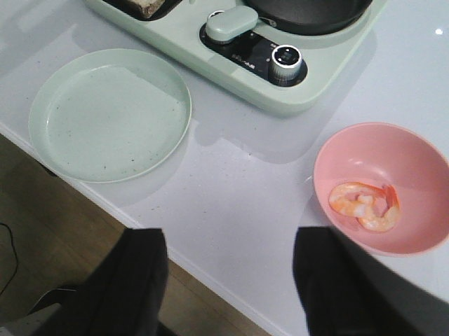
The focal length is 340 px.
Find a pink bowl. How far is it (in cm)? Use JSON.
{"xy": [377, 154], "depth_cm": 37.2}
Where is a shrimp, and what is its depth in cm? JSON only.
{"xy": [359, 208], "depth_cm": 34.9}
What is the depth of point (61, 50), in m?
0.470
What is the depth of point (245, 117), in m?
0.424
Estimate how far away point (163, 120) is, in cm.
41.4
